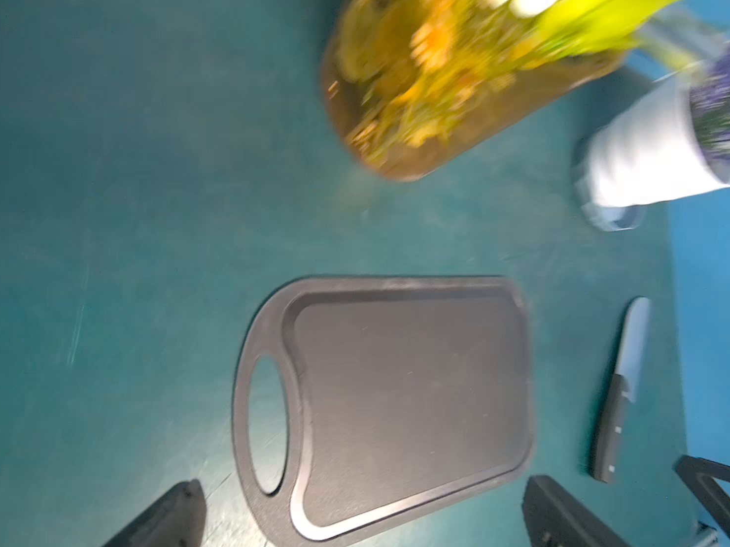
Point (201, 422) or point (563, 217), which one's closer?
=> Point (201, 422)
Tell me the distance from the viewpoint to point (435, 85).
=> 21.2 cm
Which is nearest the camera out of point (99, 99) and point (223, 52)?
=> Point (99, 99)
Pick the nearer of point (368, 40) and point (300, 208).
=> Point (368, 40)
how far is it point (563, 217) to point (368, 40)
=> 32.6 cm
